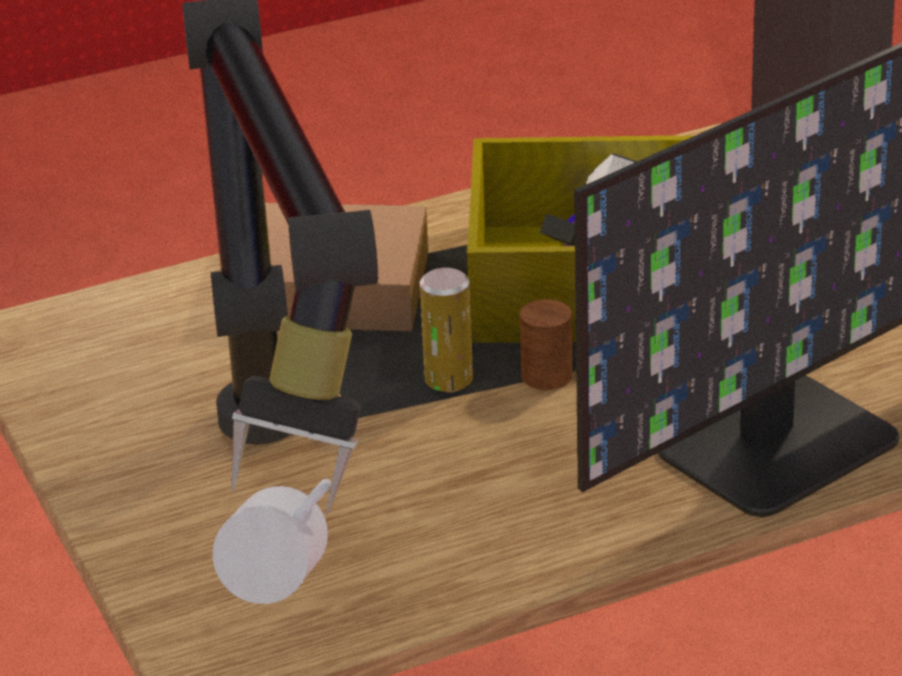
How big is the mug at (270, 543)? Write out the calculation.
Actual size ≈ 11.5 cm
Edge pixels: (232, 592), (308, 495)
Size in the image = √((308 − 232)² + (592 − 495)²) = 123 px
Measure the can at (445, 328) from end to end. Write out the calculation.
Actual size ≈ 14.1 cm
Edge pixels: (444, 268), (448, 392)
Size in the image = √((448 − 444)² + (392 − 268)²) = 124 px
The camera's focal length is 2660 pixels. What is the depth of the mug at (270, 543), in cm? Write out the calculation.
Distance from the camera = focal length × actual size ÷ size in the image = 2660 × 11.5 ÷ 123 = 248.7 cm
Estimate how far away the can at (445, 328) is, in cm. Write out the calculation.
Distance from the camera = focal length × actual size ÷ size in the image = 2660 × 14.1 ÷ 124 = 302.5 cm
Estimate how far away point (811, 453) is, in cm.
278.7
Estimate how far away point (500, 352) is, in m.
2.99
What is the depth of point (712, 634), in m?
3.91
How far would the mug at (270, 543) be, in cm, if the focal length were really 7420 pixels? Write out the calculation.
Distance from the camera = focal length × actual size ÷ size in the image = 7420 × 11.5 ÷ 123 = 693.7 cm
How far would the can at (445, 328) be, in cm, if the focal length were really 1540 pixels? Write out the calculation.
Distance from the camera = focal length × actual size ÷ size in the image = 1540 × 14.1 ÷ 124 = 175.1 cm
